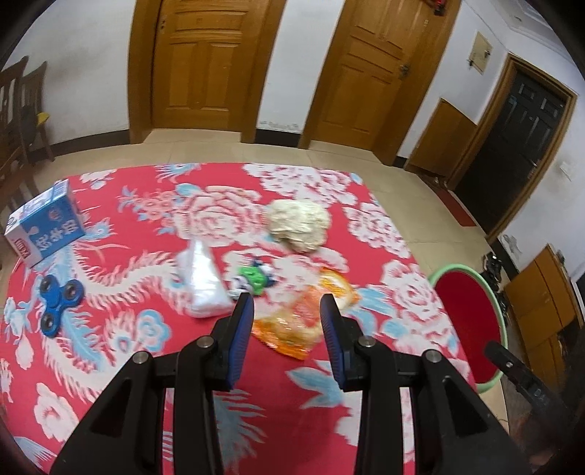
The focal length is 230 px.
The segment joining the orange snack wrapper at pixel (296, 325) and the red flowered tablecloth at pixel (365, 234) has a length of 17.9 centimetres.
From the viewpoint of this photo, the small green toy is 19.2 centimetres away.
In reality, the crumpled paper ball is 6.6 centimetres wide.
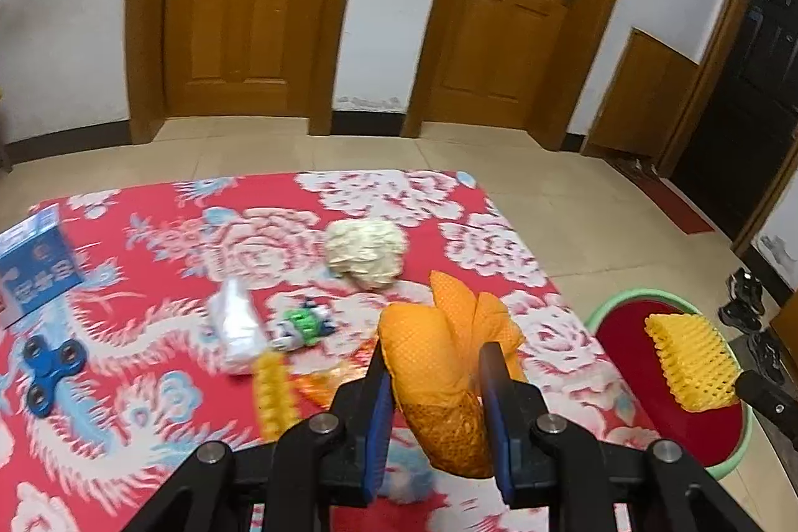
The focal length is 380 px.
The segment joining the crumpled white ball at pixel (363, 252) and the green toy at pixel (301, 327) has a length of 7.4 centimetres.
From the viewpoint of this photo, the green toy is 23.9 centimetres away.
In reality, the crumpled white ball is 6.4 centimetres wide.
